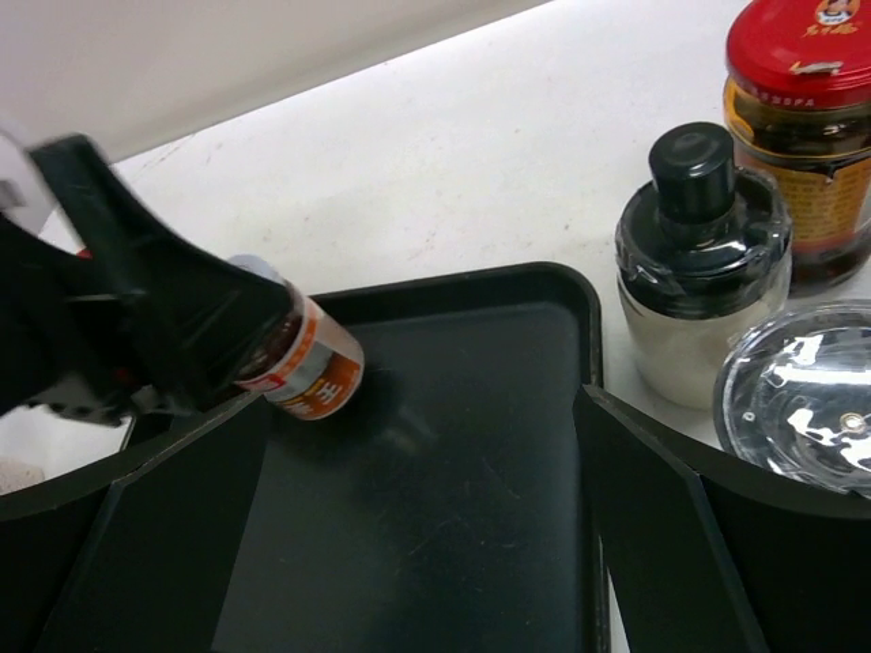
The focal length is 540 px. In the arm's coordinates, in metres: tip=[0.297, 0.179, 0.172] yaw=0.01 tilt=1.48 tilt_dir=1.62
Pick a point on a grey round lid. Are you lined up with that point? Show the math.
Grey round lid: pixel (794, 384)
Spot straight below the gripper: (558, 527)
Error right in the picture ≈ 0.093 m
Error up in the picture ≈ -0.005 m, ignoring height (the point only appears above the landing spot because of the viewpoint)
Picture right, in the arm's axes = (cos(yaw), sin(yaw)) = (cos(0.01), sin(0.01)) = (1.000, 0.010)
Picture up, in the arm's axes = (-sin(yaw), cos(yaw)) = (-0.010, 1.000)
Move = error right · picture right + error up · picture up = 0.093 · (1.000, 0.010) + (-0.005) · (-0.010, 1.000) = (0.093, -0.004) m
New position = tip + move = (0.297, 0.179) + (0.093, -0.004) = (0.390, 0.175) m
Length of the move = √(0.093² + (-0.004)²) = 0.093 m
Lined up (within 0.02 m)? 0.093 ≥ 0.02, so no
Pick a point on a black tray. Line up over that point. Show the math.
Black tray: pixel (418, 520)
Spot straight below the gripper: (558, 527)
Error right in the picture ≈ -0.076 m
Error up in the picture ≈ 0.012 m
Picture right, in the arm's axes = (cos(yaw), sin(yaw)) = (cos(0.01), sin(0.01)) = (1.000, 0.010)
Picture up, in the arm's axes = (-sin(yaw), cos(yaw)) = (-0.010, 1.000)
Move = error right · picture right + error up · picture up = -0.076 · (1.000, 0.010) + 0.012 · (-0.010, 1.000) = (-0.076, 0.011) m
New position = tip + move = (0.297, 0.179) + (-0.076, 0.011) = (0.221, 0.190) m
Length of the move = √((-0.076)² + 0.011²) = 0.077 m
Lined up before the move (within 0.02 m)? 0.077 ≥ 0.02, so no
